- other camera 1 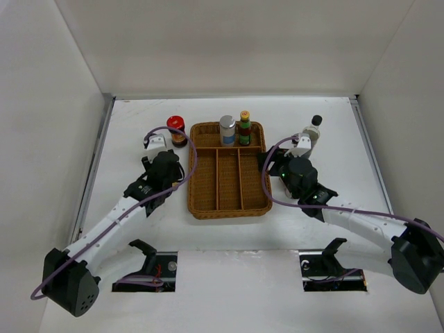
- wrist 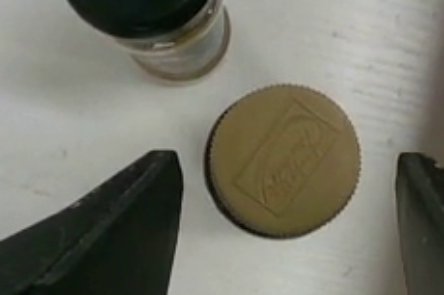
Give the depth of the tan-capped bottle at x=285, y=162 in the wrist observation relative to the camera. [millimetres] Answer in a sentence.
From the lens, the tan-capped bottle at x=285, y=162 in the wrist observation is about 132 mm away.
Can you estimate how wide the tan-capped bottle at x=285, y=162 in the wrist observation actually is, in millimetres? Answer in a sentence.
The width of the tan-capped bottle at x=285, y=162 in the wrist observation is 27 mm.
